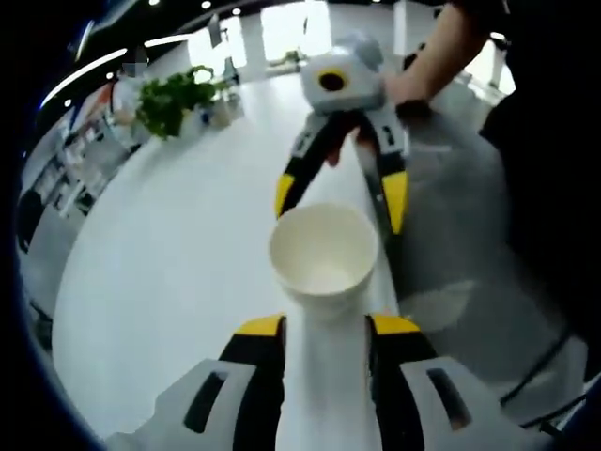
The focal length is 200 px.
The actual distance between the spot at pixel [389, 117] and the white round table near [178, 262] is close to 34.6 cm.
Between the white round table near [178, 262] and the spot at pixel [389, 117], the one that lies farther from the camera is the white round table near [178, 262].
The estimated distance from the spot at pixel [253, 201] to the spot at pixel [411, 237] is 25.7 cm.
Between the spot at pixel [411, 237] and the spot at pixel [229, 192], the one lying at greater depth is the spot at pixel [229, 192].
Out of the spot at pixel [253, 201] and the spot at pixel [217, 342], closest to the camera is the spot at pixel [217, 342].
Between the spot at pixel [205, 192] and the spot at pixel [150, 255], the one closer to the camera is the spot at pixel [150, 255].
